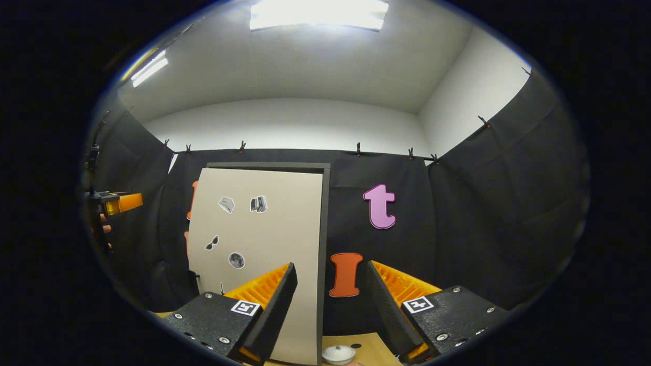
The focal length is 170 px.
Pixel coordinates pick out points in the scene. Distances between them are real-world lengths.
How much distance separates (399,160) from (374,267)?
1085 millimetres

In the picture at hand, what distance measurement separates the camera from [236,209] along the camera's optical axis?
34.3cm

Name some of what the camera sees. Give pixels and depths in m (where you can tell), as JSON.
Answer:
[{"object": "small white round coaster", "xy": [338, 354]}, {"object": "tan worktop", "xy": [369, 347]}, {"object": "cabinet door", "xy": [260, 246], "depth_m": 0.315}]

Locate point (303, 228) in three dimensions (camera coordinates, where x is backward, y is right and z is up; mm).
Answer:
(-333, -46, -107)

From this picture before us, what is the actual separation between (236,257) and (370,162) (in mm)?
944

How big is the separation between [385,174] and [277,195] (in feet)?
2.666

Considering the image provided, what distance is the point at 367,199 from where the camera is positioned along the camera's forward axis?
0.921 meters

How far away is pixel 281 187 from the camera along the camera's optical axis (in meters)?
0.366

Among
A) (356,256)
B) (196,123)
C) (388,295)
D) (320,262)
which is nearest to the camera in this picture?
(388,295)

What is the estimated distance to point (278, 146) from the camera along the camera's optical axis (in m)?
1.360

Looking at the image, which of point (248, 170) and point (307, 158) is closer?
point (248, 170)

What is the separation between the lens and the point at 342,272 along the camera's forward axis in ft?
2.436

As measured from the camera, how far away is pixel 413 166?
103.6 cm

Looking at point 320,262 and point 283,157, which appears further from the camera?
point 283,157

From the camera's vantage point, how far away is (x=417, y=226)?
34.16 inches

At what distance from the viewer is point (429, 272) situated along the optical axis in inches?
29.42

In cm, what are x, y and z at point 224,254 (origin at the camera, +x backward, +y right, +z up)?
(-30.1, -23.4, -18.3)

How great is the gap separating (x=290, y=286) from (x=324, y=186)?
0.274 metres
